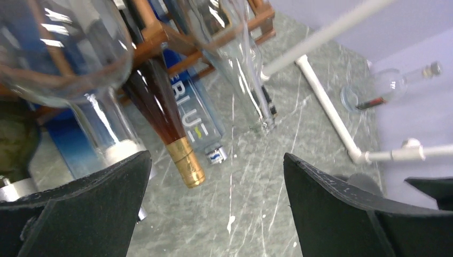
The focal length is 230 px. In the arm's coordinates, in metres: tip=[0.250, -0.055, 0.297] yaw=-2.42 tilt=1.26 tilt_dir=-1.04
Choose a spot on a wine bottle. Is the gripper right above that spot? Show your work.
Wine bottle: pixel (147, 88)
Going straight down, the gripper lands at: (136, 185)
Gap right in the image ≈ -0.028 m, after correcting for the viewing angle (in raw pixels, the point is right of the landing spot)
Gap up in the image ≈ 0.100 m
Image right, in the arm's axes = (cos(yaw), sin(yaw)) = (cos(-2.42), sin(-2.42)) = (-0.751, -0.661)
Image up, in the arm's axes = (-sin(yaw), cos(yaw)) = (0.661, -0.751)
Move = gap right × image right + gap up × image up = -0.028 × (-0.751, -0.661) + 0.100 × (0.661, -0.751) = (0.087, -0.057) m
Goal = tip + move = (0.250, -0.055) + (0.087, -0.057) = (0.337, -0.112) m
Distance to move = √(0.087² + (-0.057)²) = 0.104 m
Lined up (within 0.02 m)? 0.104 ≥ 0.02, so no
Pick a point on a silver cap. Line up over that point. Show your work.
Silver cap: pixel (217, 155)
Going straight down, the gripper lands at: (136, 185)
Gap right in the image ≈ 0.104 m
Gap up in the image ≈ 0.047 m
Image right, in the arm's axes = (cos(yaw), sin(yaw)) = (cos(-2.42), sin(-2.42)) = (-0.751, -0.661)
Image up, in the arm's axes = (-sin(yaw), cos(yaw)) = (0.661, -0.751)
Move = gap right × image right + gap up × image up = 0.104 × (-0.751, -0.661) + 0.047 × (0.661, -0.751) = (-0.047, -0.104) m
Goal = tip + move = (0.250, -0.055) + (-0.047, -0.104) = (0.203, -0.159) m
Distance to move = √((-0.047)² + (-0.104)²) = 0.114 m
Already lined up (within 0.02 m)? 0.114 ≥ 0.02, so no
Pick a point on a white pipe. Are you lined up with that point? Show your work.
White pipe: pixel (317, 42)
Going straight down, the gripper lands at: (136, 185)
Gap right in the image ≈ 0.231 m
Gap up in the image ≈ 0.237 m
Image right, in the arm's axes = (cos(yaw), sin(yaw)) = (cos(-2.42), sin(-2.42)) = (-0.751, -0.661)
Image up, in the arm's axes = (-sin(yaw), cos(yaw)) = (0.661, -0.751)
Move = gap right × image right + gap up × image up = 0.231 × (-0.751, -0.661) + 0.237 × (0.661, -0.751) = (-0.017, -0.331) m
Goal = tip + move = (0.250, -0.055) + (-0.017, -0.331) = (0.233, -0.386) m
Distance to move = √((-0.017)² + (-0.331)²) = 0.331 m
Lined up (within 0.02 m)? 0.331 ≥ 0.02, so no
